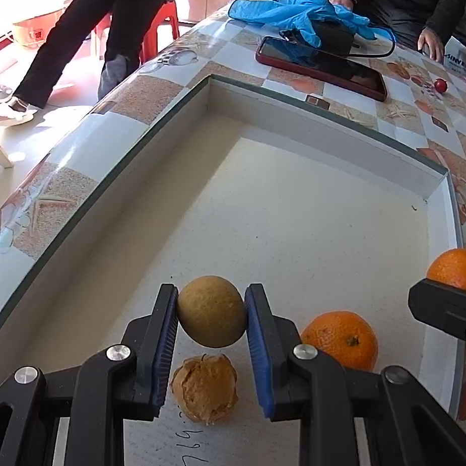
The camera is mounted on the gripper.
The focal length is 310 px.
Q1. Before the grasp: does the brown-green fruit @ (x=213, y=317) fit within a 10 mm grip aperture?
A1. No.

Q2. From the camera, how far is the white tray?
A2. It's 202 mm away.

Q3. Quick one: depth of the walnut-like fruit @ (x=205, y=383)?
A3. That's 106 mm.

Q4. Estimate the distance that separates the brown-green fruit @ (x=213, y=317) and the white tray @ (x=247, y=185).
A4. About 117 mm, straight-line.

